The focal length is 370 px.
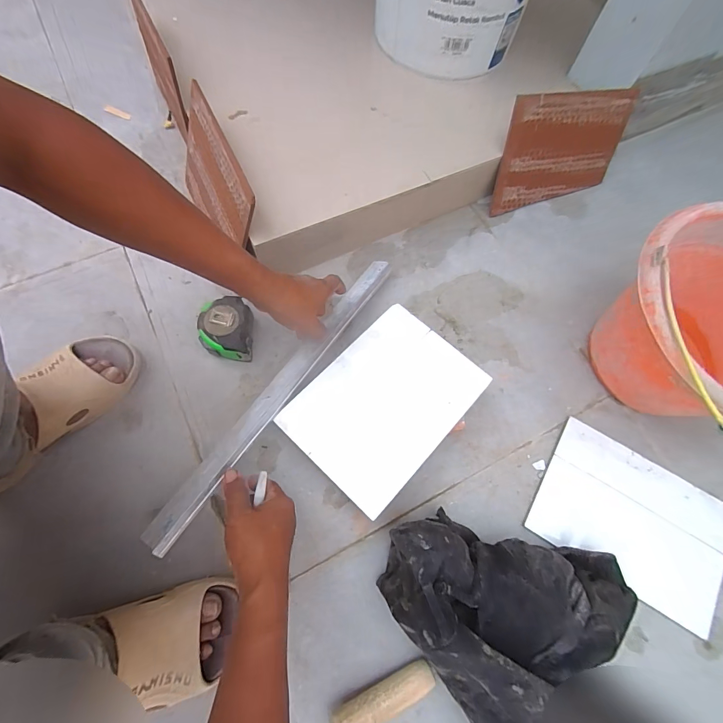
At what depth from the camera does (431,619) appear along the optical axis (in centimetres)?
37.6

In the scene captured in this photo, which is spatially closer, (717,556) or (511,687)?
(511,687)

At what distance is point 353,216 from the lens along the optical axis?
56.9cm

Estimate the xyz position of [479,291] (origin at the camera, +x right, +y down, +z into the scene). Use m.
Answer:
(0.202, -0.120, 0.628)

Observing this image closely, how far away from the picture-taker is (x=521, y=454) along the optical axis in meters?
0.54

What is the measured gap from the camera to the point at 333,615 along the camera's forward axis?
1.496 feet

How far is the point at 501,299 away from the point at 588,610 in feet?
1.44

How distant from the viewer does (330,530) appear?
1.611 feet

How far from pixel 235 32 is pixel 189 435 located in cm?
89.0

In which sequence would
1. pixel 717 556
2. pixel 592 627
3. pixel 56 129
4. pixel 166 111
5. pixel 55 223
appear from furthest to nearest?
1. pixel 166 111
2. pixel 55 223
3. pixel 717 556
4. pixel 592 627
5. pixel 56 129

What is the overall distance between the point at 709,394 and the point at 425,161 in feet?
1.77

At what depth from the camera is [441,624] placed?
357 mm

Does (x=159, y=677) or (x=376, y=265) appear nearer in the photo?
(x=159, y=677)

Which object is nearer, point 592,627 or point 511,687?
point 511,687

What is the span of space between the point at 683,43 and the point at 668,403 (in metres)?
0.56

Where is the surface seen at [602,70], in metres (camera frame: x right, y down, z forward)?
(0.415, -0.502, 0.632)

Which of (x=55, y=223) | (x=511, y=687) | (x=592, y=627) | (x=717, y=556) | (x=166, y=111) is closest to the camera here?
(x=511, y=687)

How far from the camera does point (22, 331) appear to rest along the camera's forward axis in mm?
568

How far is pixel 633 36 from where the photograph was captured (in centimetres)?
58.5

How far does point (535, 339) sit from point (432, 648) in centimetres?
45.0

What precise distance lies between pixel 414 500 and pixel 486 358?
0.805ft

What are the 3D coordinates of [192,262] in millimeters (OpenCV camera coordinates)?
(-169, -99, 367)

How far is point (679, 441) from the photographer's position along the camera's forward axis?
21.49 inches
